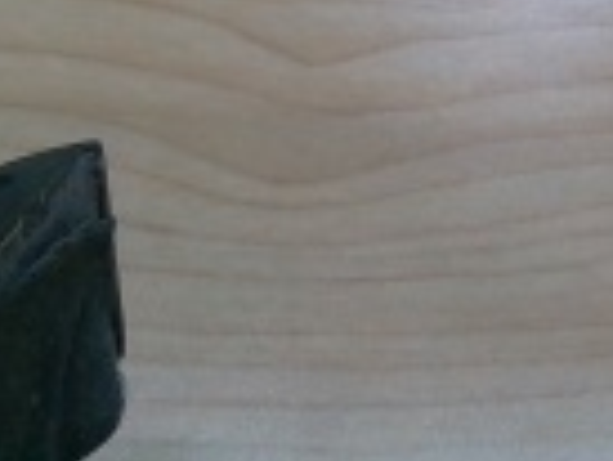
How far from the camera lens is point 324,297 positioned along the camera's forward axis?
5.25 inches

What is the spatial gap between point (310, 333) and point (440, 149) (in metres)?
0.038

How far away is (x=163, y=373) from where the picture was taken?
0.126 metres

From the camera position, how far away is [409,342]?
130 millimetres

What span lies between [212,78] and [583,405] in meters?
0.075

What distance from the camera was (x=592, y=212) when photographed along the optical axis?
143 millimetres

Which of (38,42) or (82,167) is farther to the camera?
(38,42)

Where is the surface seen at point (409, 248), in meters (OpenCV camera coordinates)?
(0.015, 0.002, 0.138)

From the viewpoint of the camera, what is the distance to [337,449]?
0.121 m

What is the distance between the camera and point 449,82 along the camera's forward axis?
157mm

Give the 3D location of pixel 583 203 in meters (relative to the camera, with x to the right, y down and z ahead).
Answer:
(0.042, -0.004, 0.144)

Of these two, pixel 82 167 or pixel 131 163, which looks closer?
pixel 82 167

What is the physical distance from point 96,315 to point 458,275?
5.9 cm

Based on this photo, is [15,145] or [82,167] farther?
[15,145]

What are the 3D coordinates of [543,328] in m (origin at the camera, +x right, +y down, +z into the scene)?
(0.033, 0.013, 0.131)

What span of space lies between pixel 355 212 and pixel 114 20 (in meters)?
0.053

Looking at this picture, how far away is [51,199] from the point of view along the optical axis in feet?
0.281

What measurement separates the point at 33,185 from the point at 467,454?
0.064 meters

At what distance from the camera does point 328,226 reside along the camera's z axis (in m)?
0.140

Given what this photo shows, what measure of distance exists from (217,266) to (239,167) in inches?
0.68

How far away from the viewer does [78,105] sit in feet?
0.495

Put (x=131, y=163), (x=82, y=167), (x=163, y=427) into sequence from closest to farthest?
(x=82, y=167)
(x=163, y=427)
(x=131, y=163)

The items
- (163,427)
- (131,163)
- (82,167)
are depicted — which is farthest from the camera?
(131,163)
